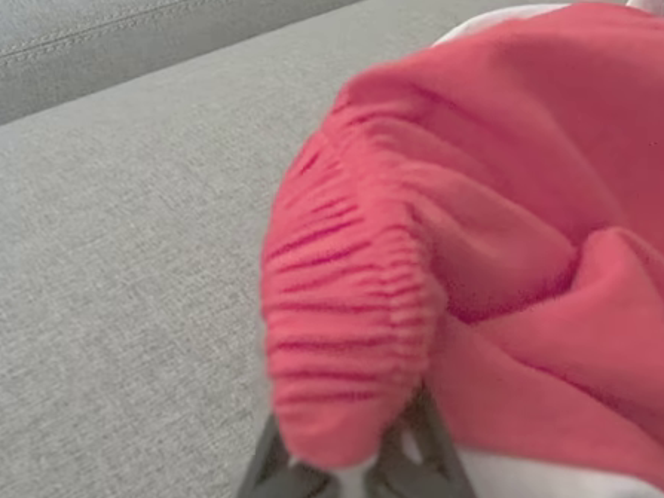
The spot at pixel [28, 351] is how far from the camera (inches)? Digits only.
7.6
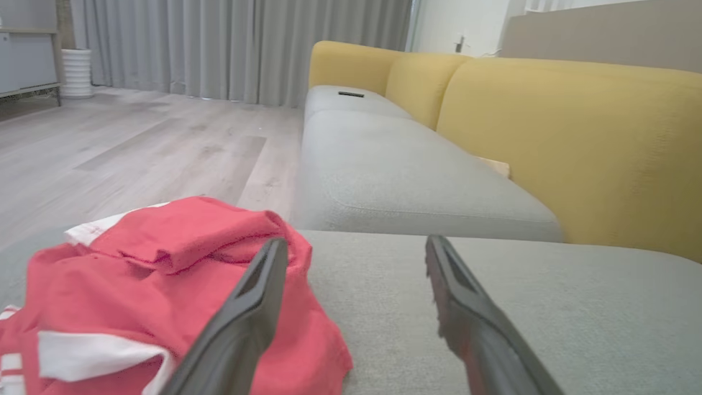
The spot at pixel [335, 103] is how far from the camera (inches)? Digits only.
71.2
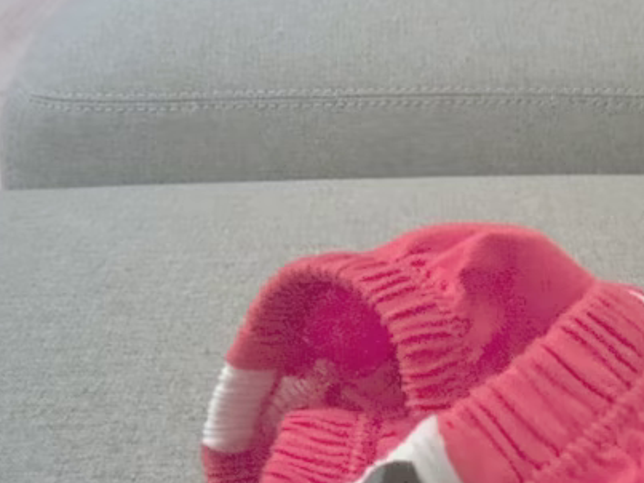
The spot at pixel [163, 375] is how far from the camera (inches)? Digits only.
9.8
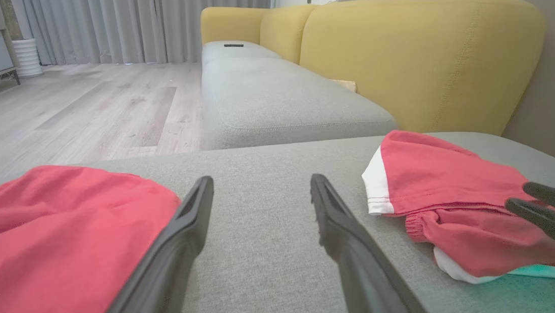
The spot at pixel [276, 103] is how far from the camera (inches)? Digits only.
28.2
